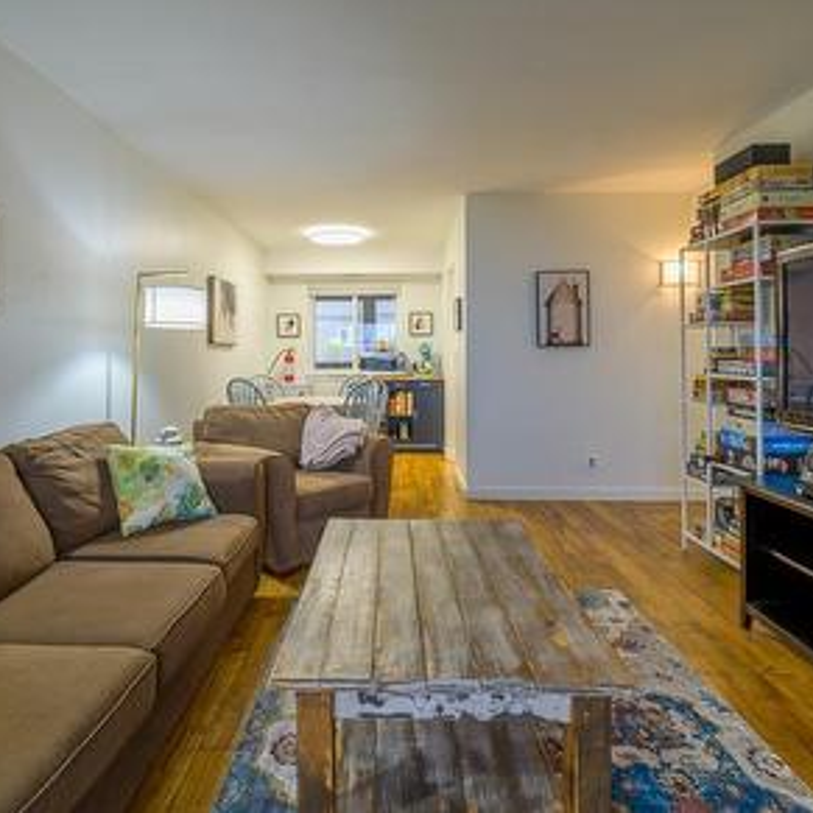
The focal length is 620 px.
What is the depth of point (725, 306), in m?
3.232
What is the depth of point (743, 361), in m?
3.107
